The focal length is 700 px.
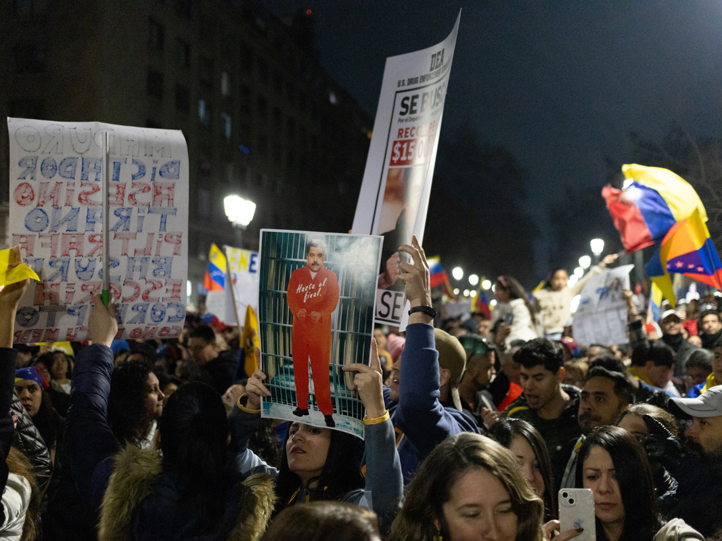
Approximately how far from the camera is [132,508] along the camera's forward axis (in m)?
2.34

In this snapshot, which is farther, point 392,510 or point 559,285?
point 559,285

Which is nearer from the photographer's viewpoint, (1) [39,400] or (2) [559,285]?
(1) [39,400]

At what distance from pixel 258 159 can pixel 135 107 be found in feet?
49.6

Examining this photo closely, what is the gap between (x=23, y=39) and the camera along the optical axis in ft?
23.0

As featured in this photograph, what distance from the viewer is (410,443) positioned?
3128mm

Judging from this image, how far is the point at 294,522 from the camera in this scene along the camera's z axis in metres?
1.55

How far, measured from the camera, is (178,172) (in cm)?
381

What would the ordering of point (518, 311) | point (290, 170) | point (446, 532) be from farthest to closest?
1. point (290, 170)
2. point (518, 311)
3. point (446, 532)

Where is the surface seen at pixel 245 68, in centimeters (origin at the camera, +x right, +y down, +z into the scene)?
(-671, -1171, 4049)

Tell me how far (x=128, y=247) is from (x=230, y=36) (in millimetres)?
37364

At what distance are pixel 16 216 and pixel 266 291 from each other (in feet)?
5.17

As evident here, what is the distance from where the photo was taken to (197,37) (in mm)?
34630

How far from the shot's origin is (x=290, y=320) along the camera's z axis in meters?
2.75

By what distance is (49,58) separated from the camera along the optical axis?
10.4 metres

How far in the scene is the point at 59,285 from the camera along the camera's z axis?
139 inches

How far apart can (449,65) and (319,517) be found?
2.67 meters

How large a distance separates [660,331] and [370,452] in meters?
10.2

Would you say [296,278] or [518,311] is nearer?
[296,278]

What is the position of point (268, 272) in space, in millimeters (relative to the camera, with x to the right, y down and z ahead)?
(-366, 9, 2779)

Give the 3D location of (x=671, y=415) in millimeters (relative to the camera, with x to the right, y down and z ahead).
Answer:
(1667, 779, 3775)

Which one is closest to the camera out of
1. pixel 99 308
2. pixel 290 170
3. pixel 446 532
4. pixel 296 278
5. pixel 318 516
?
pixel 318 516

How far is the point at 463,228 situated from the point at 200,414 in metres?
52.9
